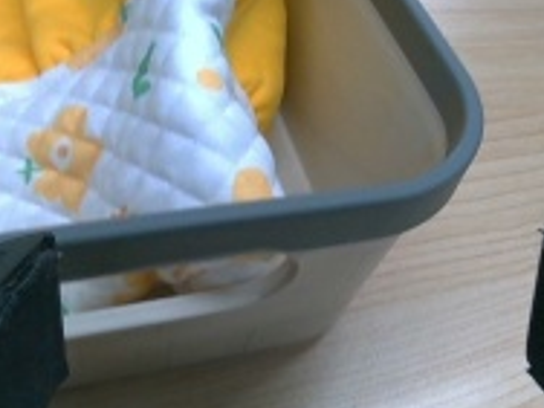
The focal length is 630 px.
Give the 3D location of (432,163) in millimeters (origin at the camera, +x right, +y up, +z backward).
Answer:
(42, 10, -168)

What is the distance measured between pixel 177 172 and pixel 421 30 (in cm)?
8.0

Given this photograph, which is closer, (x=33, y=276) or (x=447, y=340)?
(x=33, y=276)

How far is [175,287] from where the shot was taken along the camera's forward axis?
0.524ft

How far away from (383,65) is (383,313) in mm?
86

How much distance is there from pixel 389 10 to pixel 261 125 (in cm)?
5.9

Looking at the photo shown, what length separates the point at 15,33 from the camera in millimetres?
224

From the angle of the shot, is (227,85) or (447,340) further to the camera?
(447,340)

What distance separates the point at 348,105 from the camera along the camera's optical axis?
8.44 inches

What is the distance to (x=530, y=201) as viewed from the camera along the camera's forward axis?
0.272m

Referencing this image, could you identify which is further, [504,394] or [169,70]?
[504,394]

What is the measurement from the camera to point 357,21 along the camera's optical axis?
8.04 inches

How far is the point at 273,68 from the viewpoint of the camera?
0.225 m

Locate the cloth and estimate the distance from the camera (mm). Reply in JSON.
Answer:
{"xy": [96, 102], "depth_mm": 182}

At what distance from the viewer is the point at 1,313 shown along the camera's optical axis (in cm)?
7.4

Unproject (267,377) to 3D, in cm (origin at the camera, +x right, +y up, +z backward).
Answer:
(-0.2, -5.6, -20.0)

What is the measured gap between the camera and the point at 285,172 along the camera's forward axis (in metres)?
0.251

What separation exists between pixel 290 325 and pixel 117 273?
0.259ft
